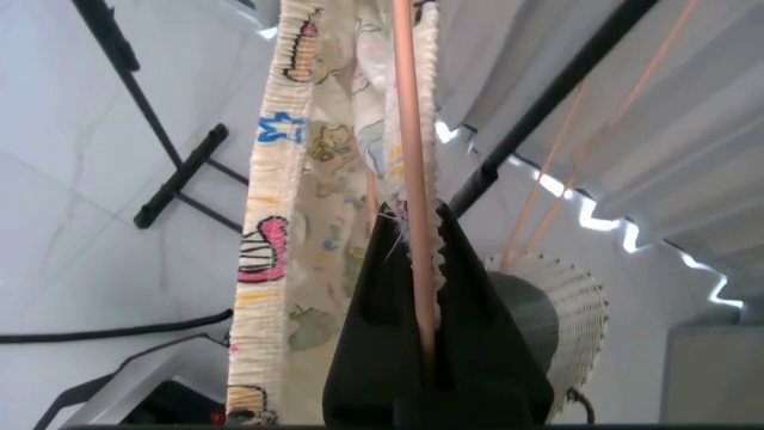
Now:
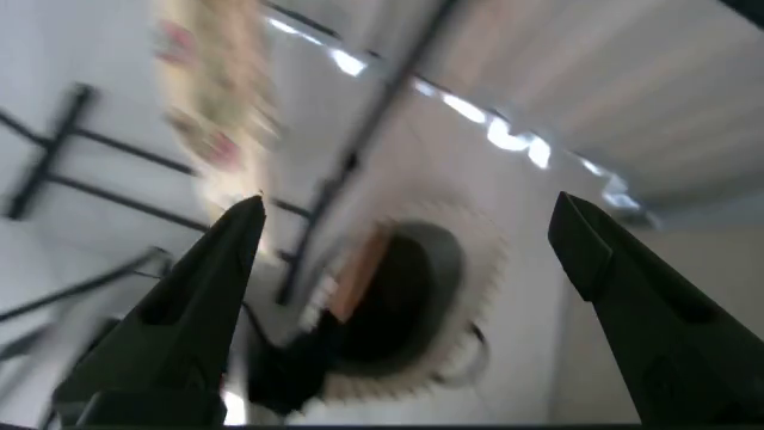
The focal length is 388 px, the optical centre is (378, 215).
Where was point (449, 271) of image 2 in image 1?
[538, 339]
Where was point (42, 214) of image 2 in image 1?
[167, 226]
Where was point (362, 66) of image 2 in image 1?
[458, 137]
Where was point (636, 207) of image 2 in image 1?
[748, 312]
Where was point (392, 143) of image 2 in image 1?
[480, 210]
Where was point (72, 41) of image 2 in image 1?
[222, 92]
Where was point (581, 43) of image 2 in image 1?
[688, 125]
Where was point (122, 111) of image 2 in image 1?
[247, 150]
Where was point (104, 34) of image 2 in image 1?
[247, 89]
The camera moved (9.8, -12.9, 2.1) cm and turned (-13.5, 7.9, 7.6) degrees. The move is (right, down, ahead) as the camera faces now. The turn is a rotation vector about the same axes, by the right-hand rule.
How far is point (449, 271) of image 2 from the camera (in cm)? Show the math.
Match in image 1: (538, 339)
Lens distortion: small
Without the rotation = (538, 339) rotated by (13.5, -7.9, -7.6) degrees = (481, 224)
Shift in y = 224 - 271 = -47 px
Pixels from centre = 224 - 215 = 9 px
Depth = (focal length · move down - pixels from centre · move ahead) / shift = (388 · (-12.9) - 9 · 2.1) / (-47) = (-5005.2 - 18.9) / (-47) = -5024.1 / (-47) = 106.9 cm
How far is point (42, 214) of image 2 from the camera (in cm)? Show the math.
Match in image 1: (167, 226)
Lens distortion: small
Without the rotation = (167, 226) rotated by (13.5, -7.9, -7.6) degrees = (85, 165)
Shift in y = 165 - 214 = -49 px
Pixels from centre = 165 - 215 = -50 px
Depth = (focal length · move down - pixels from centre · move ahead) / shift = (388 · (-12.9) - (-50) · 2.1) / (-49) = (-5005.2 - (-105)) / (-49) = -4900.2 / (-49) = 100.0 cm
